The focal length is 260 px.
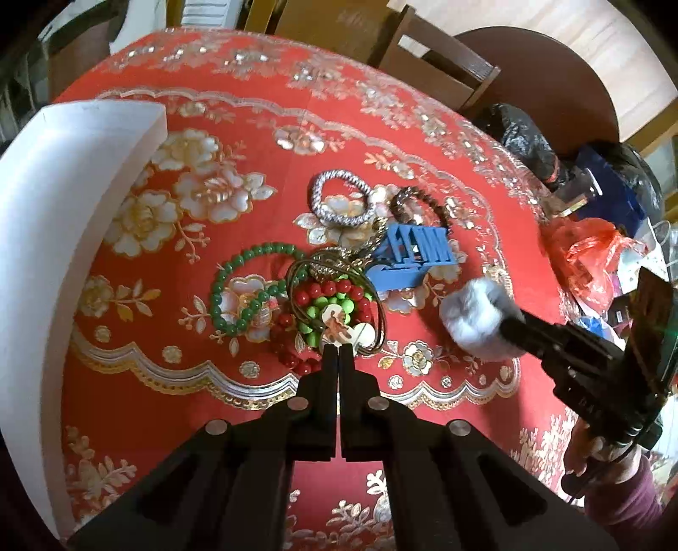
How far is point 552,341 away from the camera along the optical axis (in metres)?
0.14

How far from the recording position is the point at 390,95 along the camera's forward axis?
346 mm

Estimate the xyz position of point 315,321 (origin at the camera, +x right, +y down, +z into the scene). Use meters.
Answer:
(-0.015, 0.022, 0.155)

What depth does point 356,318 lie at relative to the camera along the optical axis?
16.9 cm

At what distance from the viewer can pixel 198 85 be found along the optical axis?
20.0 cm

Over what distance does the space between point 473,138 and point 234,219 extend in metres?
0.50

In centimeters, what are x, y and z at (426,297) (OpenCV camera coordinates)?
(7.4, 1.1, 21.4)

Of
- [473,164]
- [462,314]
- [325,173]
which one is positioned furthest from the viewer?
[473,164]

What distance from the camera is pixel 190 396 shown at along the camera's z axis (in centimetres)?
12.1

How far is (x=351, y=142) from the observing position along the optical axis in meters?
0.25

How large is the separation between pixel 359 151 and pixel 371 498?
310 mm

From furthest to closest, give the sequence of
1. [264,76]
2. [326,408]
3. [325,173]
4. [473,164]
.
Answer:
[473,164] → [264,76] → [325,173] → [326,408]

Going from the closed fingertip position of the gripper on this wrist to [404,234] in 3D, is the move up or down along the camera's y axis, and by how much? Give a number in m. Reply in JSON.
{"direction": "up", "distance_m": 0.067}

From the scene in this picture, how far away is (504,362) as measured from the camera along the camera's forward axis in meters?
0.23

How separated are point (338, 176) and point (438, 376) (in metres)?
0.19

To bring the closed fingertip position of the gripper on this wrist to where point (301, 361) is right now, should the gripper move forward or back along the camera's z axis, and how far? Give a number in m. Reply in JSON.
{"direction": "forward", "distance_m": 0.025}

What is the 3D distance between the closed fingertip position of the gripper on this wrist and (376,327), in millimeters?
54

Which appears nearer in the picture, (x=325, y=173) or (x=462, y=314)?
(x=462, y=314)

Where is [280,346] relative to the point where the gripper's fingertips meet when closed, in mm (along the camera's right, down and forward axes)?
(-36, 3, 23)

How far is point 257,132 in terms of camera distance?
0.674 feet

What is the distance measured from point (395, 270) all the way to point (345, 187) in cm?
9.2

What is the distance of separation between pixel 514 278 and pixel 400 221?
0.642 ft

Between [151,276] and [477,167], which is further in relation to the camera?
[477,167]

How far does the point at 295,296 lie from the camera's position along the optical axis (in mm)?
162

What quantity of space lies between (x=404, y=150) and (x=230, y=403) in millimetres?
315

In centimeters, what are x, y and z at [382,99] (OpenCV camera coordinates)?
(6.7, -28.7, 32.7)

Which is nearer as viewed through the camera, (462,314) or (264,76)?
(462,314)
